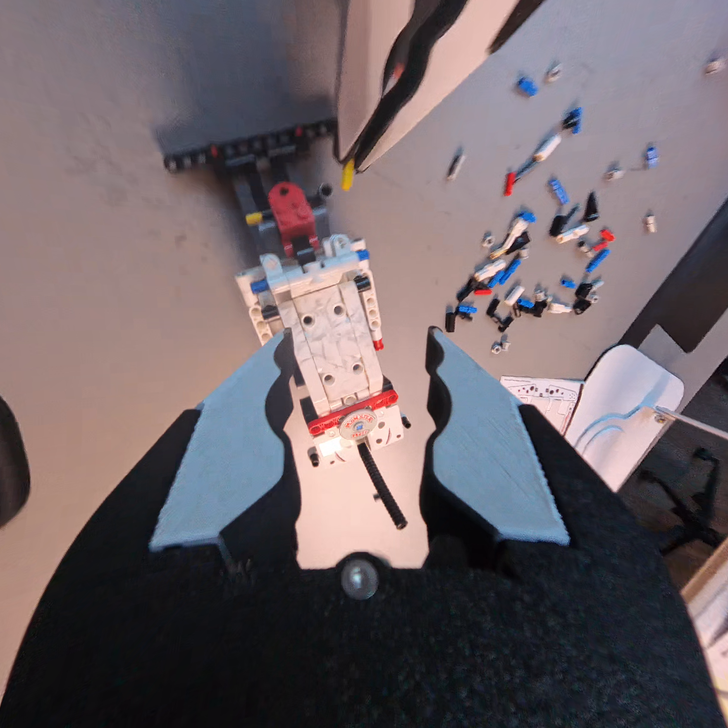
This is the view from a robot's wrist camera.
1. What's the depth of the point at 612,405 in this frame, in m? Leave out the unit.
0.377
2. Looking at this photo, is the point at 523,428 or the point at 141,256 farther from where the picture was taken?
point at 141,256
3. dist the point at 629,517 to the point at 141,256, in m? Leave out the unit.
0.251
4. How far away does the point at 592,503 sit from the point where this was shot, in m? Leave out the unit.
0.067
